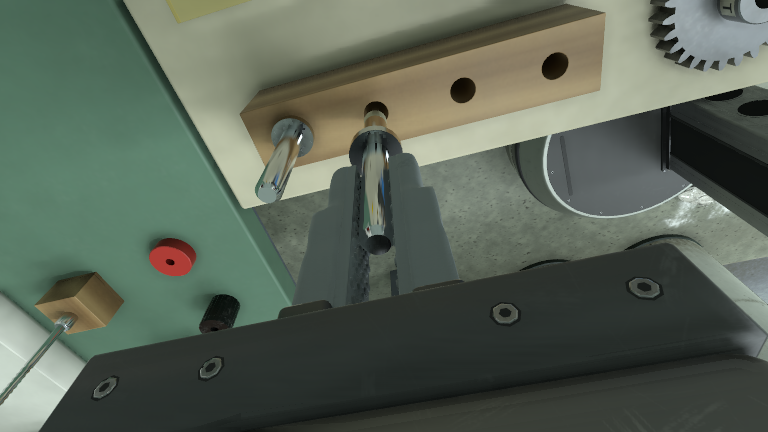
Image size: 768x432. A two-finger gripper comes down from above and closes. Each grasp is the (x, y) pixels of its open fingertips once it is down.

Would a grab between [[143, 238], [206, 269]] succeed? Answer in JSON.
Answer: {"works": true}

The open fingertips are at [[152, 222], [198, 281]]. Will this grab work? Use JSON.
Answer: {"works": true}

